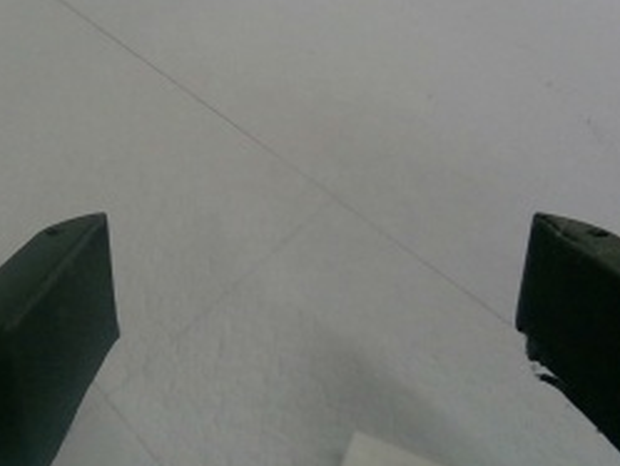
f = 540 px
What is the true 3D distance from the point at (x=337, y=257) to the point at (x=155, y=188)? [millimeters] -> The distance of the point at (x=337, y=257) from the point at (x=155, y=188) is about 70 mm.
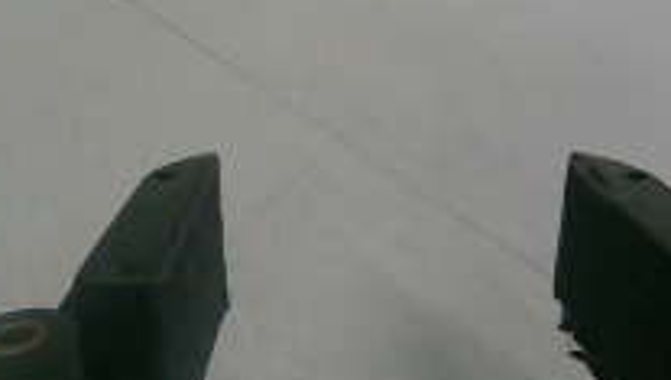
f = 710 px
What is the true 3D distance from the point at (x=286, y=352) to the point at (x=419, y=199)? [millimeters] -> The distance of the point at (x=286, y=352) from the point at (x=419, y=199) is about 47 mm.
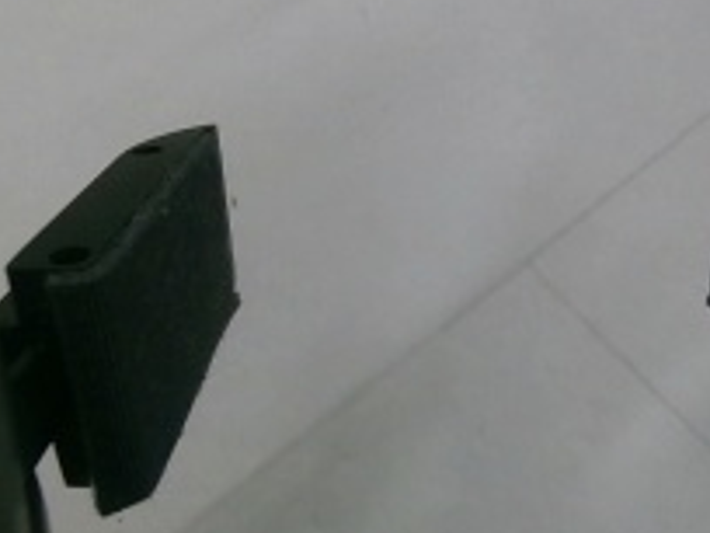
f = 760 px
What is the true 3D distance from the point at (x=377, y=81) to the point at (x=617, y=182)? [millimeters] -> The distance of the point at (x=377, y=81) from the point at (x=617, y=182) is about 63 mm.
